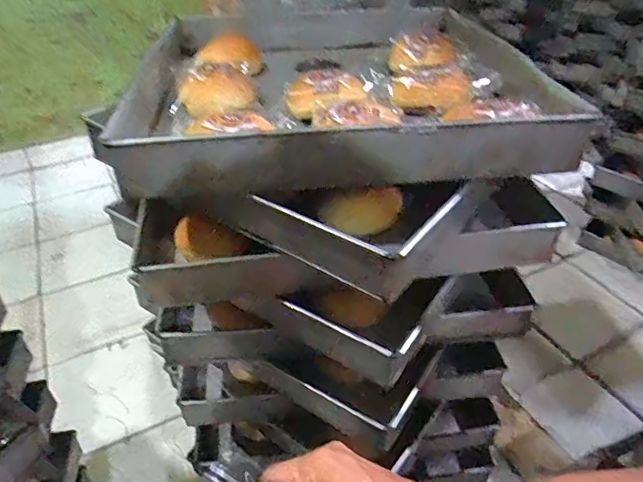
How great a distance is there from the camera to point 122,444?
1092mm

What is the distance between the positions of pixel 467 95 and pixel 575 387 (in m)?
0.949

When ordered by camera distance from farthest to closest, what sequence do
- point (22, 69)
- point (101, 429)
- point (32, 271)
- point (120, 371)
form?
point (22, 69)
point (32, 271)
point (120, 371)
point (101, 429)

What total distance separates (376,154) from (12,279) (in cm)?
149.1

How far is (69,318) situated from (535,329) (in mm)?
1367

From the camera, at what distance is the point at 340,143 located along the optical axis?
0.448 m

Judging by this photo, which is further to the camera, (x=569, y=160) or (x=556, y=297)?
(x=556, y=297)

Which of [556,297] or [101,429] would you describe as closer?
[101,429]

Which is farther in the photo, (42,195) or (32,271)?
(42,195)

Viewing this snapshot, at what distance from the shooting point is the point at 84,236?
1.742 meters

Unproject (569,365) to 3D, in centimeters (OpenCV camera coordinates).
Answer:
(62.3, 31.3, 126.7)

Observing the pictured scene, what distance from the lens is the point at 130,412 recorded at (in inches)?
45.33

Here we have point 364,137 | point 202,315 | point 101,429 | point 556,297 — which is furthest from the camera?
point 556,297

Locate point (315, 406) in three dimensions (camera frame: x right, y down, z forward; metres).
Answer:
(-0.007, 0.202, 0.604)

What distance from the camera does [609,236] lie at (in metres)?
1.438

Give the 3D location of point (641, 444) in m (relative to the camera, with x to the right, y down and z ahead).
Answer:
(0.681, 0.435, 1.080)

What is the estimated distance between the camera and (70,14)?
1.869m

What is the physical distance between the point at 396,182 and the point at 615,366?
110.9cm

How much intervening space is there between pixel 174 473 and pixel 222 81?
867mm

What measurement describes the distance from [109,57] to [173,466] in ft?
5.386

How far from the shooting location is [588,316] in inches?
55.55

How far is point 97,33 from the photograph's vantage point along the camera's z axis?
76.48 inches

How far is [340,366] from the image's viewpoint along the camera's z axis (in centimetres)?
57.0
